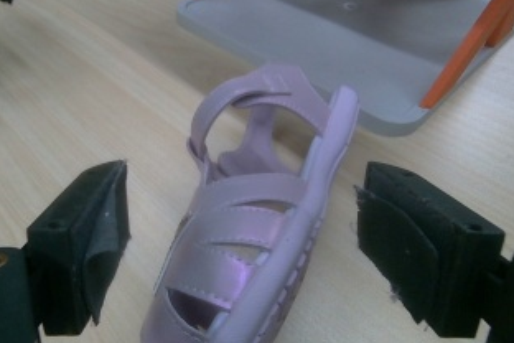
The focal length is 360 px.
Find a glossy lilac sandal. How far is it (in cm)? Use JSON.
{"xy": [233, 269], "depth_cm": 10.0}
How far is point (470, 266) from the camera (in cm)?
6.5
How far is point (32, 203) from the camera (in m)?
0.208
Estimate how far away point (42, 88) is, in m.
0.280
